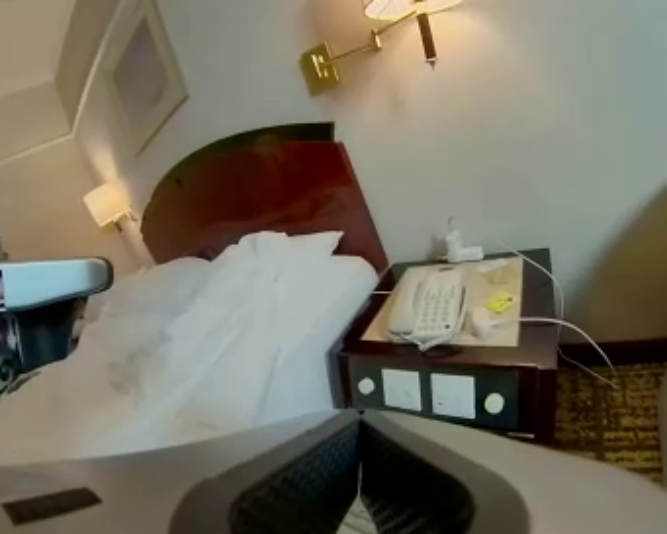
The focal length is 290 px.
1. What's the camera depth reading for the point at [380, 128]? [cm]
roughly 82.0cm
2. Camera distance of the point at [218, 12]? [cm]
roughly 87.0cm
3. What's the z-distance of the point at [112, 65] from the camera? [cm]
roughly 139.0cm
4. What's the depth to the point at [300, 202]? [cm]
roughly 110.8cm
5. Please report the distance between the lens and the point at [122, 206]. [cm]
roughly 208.3cm
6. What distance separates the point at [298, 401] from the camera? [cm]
roughly 67.4cm
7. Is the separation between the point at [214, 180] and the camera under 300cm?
yes
